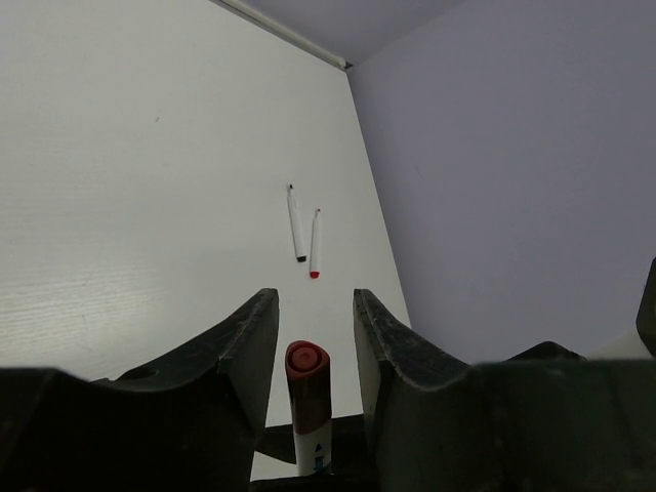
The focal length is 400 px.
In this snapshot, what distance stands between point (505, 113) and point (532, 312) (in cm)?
34.5

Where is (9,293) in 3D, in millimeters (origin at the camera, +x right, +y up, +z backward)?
(-228, -30, -282)

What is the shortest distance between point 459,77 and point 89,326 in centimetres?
69.9

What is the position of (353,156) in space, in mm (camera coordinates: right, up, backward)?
(41, 175, -738)

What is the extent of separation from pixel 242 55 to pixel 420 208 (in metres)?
0.420

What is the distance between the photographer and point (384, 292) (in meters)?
0.711

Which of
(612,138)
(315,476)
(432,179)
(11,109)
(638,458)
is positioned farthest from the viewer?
(432,179)

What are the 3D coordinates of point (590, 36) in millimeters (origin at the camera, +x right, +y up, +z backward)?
(398, 330, -608)

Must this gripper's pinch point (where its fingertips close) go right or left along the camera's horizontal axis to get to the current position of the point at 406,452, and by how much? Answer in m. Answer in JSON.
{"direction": "right", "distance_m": 0.018}

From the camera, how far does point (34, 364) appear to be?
0.283m

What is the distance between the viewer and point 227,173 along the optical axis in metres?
0.477

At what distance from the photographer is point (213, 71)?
0.502 m

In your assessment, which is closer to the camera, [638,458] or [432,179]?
[638,458]

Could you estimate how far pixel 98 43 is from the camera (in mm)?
384

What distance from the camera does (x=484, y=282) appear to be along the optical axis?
72.5 cm

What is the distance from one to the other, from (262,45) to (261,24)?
2.04 inches

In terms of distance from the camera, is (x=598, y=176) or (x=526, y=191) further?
(x=526, y=191)

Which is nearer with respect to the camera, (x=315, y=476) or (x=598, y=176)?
(x=315, y=476)

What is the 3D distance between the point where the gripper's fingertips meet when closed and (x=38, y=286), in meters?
0.259

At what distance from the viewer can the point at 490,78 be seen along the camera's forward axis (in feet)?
2.279

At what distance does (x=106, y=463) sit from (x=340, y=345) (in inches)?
21.28

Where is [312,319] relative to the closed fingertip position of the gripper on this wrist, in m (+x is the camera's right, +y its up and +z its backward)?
(-0.019, -0.074, -0.387)

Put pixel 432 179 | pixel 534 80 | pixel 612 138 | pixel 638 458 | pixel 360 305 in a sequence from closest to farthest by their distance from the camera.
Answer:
pixel 638 458 → pixel 360 305 → pixel 612 138 → pixel 534 80 → pixel 432 179

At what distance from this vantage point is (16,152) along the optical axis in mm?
306

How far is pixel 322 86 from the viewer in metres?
0.711

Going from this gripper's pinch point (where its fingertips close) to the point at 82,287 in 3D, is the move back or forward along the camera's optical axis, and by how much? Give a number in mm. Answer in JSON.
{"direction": "forward", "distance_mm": 171}

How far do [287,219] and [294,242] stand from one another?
3.2cm
